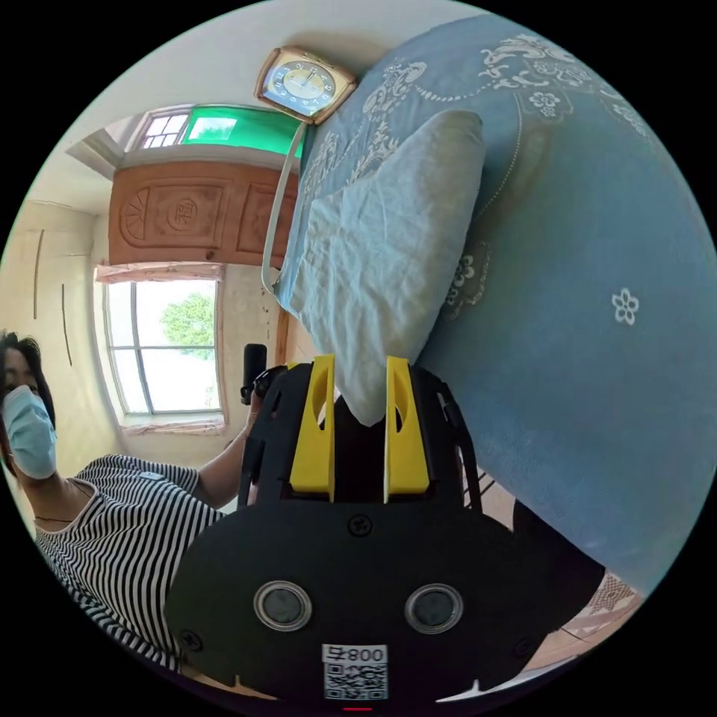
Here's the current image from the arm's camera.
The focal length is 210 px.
1. Camera-to-point at [229, 269] range in feet?
~8.3 feet
2. How far is the point at [293, 246] from where the picture was taken in feet?
~2.6 feet
3. How far apart are the point at [258, 281] and the point at [250, 332] in real space, point to point in feet?
~2.8 feet
4. the point at [282, 288] further from lens than the point at [258, 281]
Reply YES or NO.
NO
